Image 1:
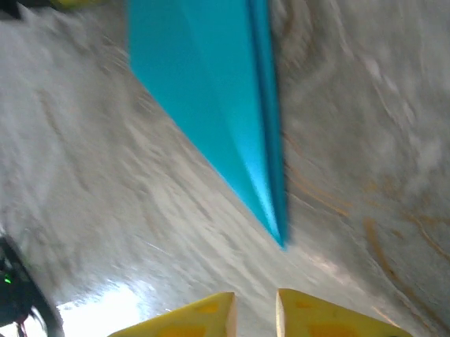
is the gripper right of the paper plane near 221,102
Yes
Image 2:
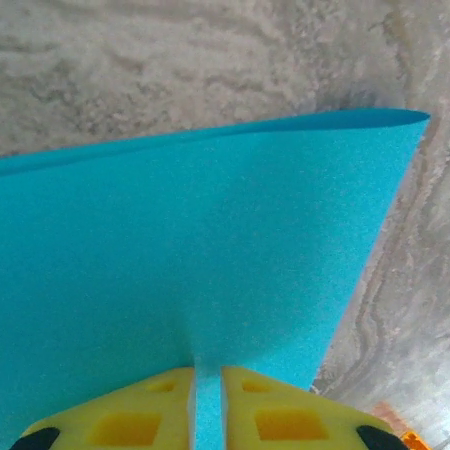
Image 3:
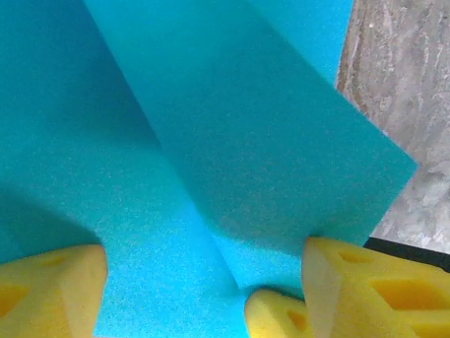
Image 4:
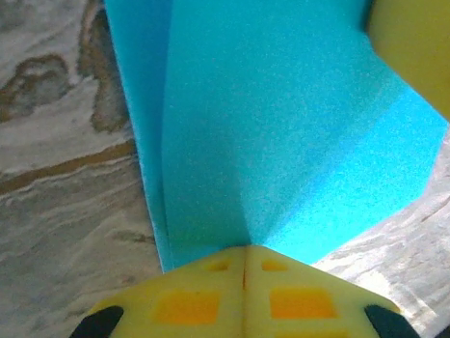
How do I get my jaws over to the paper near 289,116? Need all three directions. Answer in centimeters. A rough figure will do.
right by 1, up by 4, forward by 0
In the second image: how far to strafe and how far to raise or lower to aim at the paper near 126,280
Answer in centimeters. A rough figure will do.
left by 1, up by 4
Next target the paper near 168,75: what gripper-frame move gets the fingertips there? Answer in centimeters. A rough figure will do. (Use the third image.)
left by 1, up by 5, forward by 0
